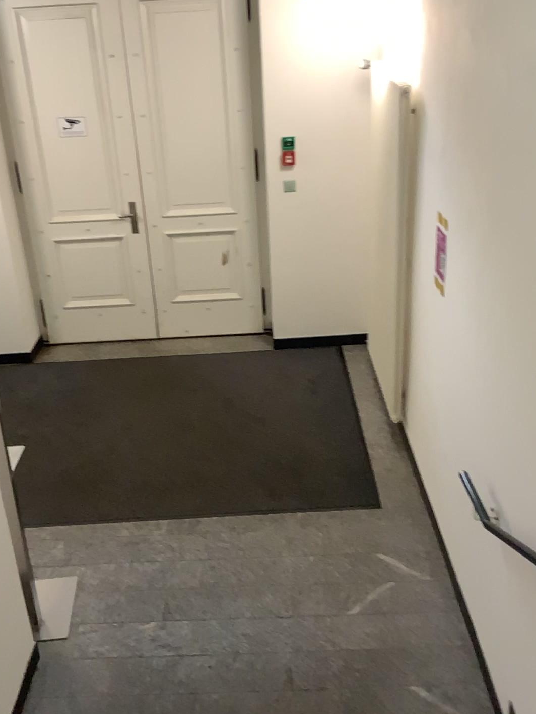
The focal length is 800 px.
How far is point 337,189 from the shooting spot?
465 centimetres

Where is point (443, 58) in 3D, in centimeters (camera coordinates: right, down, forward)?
(72, -124, 328)

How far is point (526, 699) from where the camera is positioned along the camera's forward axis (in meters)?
2.70

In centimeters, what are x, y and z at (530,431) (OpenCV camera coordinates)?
(81, 23, 252)

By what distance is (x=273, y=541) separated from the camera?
165 inches

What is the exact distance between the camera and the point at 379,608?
12.3ft

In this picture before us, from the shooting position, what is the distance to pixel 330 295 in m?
4.99

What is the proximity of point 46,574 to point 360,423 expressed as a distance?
2.05m

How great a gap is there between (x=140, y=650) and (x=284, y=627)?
0.64 metres

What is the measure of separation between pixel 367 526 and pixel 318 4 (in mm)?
2799

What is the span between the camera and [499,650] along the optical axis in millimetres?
2954

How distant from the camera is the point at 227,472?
15.4 ft

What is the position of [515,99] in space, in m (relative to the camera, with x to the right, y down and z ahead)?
(0.76, -0.79, 2.45)

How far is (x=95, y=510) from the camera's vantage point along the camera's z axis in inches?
175

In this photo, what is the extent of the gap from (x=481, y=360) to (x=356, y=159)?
1.88 meters

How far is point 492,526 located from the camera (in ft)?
9.50

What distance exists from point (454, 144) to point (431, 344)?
101 cm
